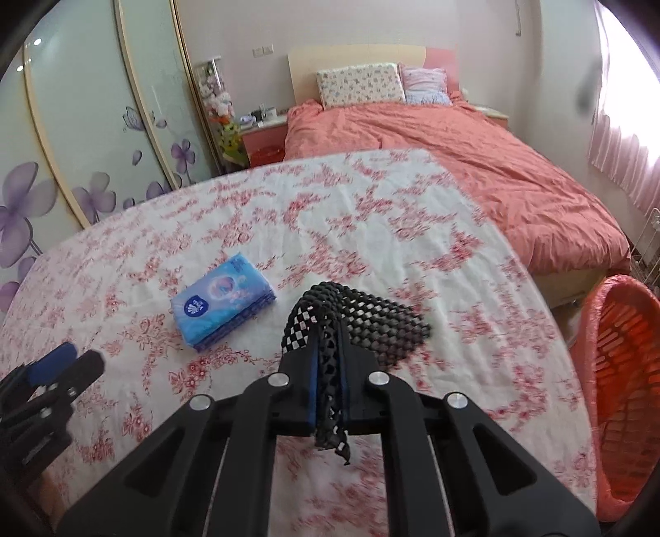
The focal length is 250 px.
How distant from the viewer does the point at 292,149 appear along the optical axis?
1.231 m

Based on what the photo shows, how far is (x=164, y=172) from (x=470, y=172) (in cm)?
181.2

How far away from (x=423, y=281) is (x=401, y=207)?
10.1cm

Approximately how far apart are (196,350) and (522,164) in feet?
4.385

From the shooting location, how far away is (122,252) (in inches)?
10.88

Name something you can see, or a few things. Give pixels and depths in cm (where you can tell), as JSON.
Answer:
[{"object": "orange basket", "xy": [619, 372]}, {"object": "floral-covered table", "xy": [474, 269], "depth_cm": 18.1}]

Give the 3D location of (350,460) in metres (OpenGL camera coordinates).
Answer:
(0.012, -0.100, -0.106)

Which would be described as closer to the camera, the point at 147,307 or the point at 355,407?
the point at 355,407

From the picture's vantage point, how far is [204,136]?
1.928m

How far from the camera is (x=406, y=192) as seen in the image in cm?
26.6

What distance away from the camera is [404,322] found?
14.2cm

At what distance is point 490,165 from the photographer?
33.57 inches

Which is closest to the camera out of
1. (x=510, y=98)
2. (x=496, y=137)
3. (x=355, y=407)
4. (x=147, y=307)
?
(x=355, y=407)

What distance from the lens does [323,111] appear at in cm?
162.7

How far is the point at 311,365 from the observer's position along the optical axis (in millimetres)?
83

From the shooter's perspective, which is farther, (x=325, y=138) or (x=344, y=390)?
(x=325, y=138)

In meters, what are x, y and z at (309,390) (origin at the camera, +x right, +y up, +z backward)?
(-0.006, -0.036, -0.071)

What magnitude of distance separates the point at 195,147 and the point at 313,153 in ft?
4.632
